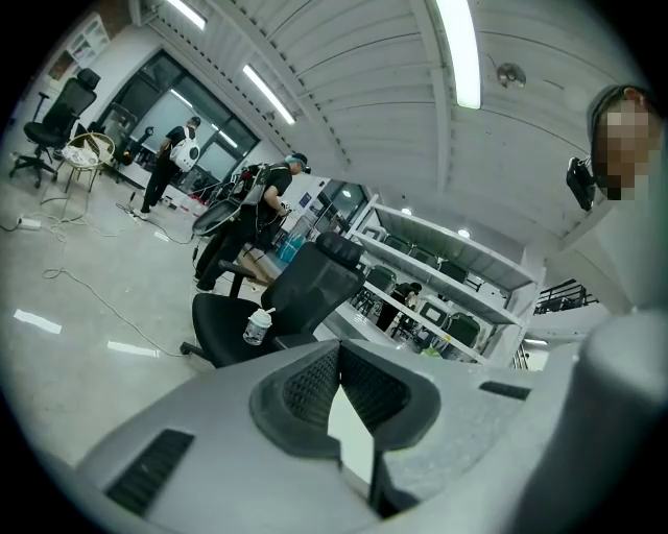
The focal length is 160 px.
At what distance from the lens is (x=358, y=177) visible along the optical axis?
285.2 cm

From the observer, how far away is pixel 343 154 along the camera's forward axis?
2.69m

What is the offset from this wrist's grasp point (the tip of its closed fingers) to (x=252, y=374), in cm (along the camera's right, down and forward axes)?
(-5.0, 0.2, -4.8)

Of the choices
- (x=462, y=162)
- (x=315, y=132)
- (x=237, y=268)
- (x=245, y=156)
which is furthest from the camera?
(x=245, y=156)

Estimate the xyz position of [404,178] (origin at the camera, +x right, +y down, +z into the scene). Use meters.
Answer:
(1.123, -1.402, 2.316)

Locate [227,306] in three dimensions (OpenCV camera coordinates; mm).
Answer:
(-584, 230, 723)

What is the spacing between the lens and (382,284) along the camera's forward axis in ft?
5.17

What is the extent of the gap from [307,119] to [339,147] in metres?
0.79

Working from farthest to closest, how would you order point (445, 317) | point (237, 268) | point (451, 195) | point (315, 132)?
point (315, 132) > point (451, 195) > point (445, 317) > point (237, 268)

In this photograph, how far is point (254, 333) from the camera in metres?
0.61

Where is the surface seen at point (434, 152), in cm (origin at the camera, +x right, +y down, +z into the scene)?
(125.3, -141.5, 157.5)

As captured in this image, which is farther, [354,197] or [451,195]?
[354,197]

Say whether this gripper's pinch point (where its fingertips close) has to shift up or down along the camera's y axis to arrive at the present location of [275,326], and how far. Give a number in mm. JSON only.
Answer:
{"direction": "down", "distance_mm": 326}

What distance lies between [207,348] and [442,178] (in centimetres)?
261.3

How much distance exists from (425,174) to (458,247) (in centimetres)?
135.4

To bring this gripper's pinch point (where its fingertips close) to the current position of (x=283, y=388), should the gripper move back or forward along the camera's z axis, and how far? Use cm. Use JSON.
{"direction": "back", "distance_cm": 5.0}

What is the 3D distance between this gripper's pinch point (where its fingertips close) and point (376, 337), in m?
1.51

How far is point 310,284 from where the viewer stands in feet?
3.01

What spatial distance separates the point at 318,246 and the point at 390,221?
1246 mm

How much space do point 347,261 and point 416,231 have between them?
1185 mm

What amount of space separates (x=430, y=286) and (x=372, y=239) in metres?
0.89

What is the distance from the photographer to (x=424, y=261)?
1.43 metres

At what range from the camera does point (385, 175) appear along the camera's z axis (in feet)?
8.24

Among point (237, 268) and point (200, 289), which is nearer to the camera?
point (237, 268)

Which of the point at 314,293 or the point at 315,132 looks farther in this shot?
the point at 315,132

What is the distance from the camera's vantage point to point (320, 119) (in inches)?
79.40

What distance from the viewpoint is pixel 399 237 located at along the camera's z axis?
1.64m
